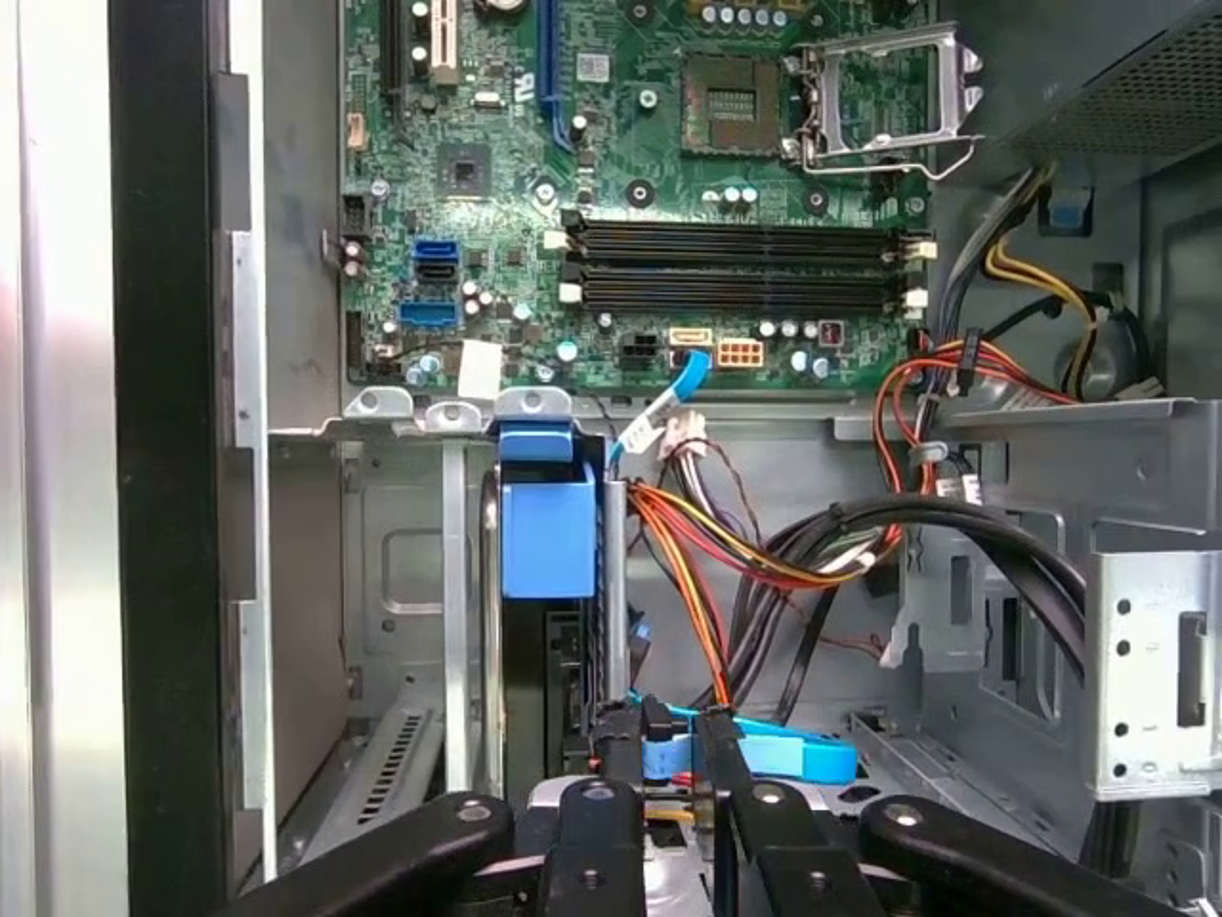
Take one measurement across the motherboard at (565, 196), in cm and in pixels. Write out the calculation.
Physical span ≈ 24.5 cm
Opposite edges: (342, 196), (927, 196)
Span in pixels = 927 - 342 = 585 px
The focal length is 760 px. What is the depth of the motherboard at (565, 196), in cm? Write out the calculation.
Distance = focal length × physical span / span in pixels = 760 × 24.5 / 585 = 31.8 cm
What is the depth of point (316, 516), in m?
0.281
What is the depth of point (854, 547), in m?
0.293
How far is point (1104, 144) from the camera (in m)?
0.293
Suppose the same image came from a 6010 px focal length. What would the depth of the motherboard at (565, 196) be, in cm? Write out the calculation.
Distance = focal length × physical span / span in pixels = 6010 × 24.5 / 585 = 251.7 cm
